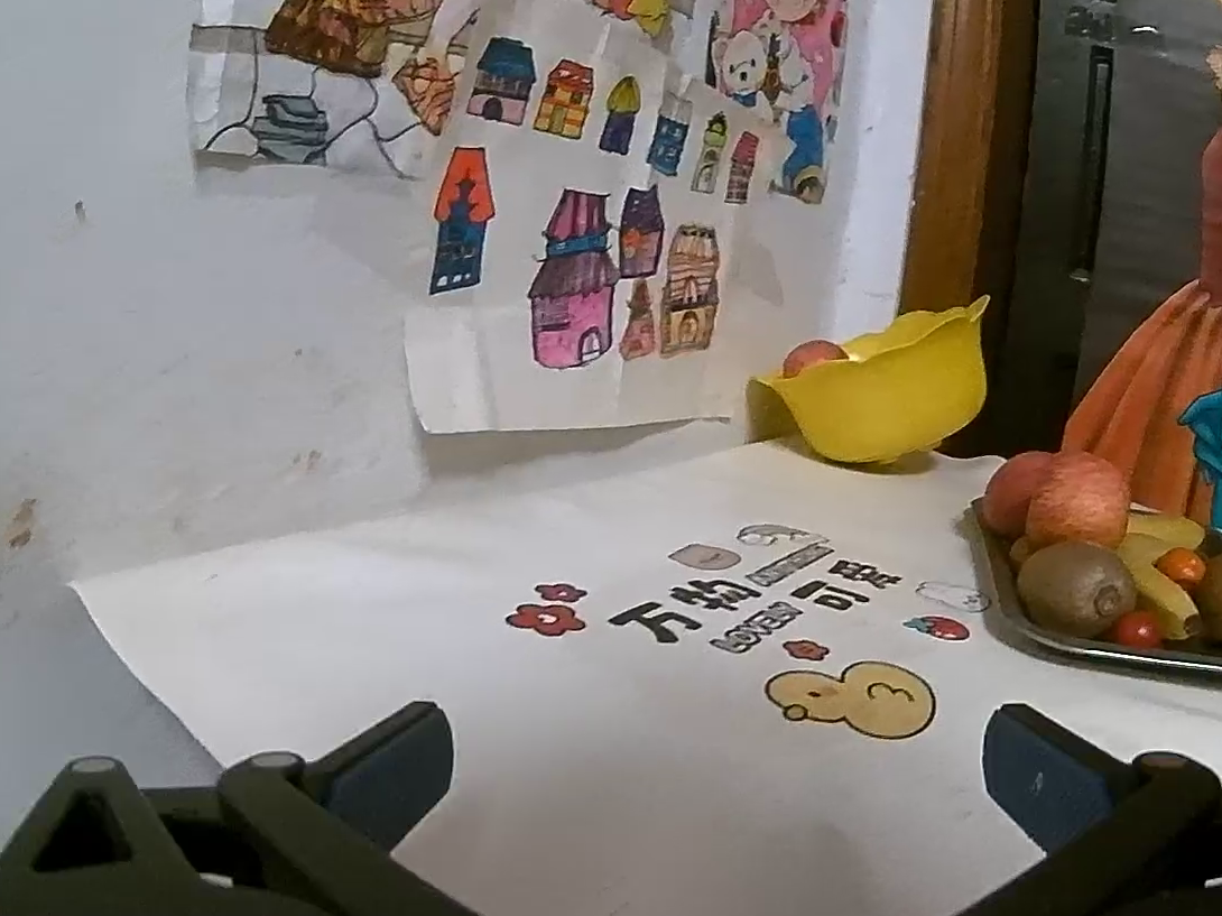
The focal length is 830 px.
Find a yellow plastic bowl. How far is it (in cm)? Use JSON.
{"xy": [907, 386], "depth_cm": 64.3}
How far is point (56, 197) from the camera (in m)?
0.222
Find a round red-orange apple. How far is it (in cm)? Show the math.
Pixel: (1006, 487)
Edges: (995, 532), (1028, 452)
Span in pixels = sqrt((1028 - 995)^2 + (532 - 452)^2) = 87 px
Real span ≈ 5.4 cm
Depth = focal length * real span / span in pixels = 830 * 5.4 / 87 = 51.5 cm
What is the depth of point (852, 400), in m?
0.659
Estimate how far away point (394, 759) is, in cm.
11.4
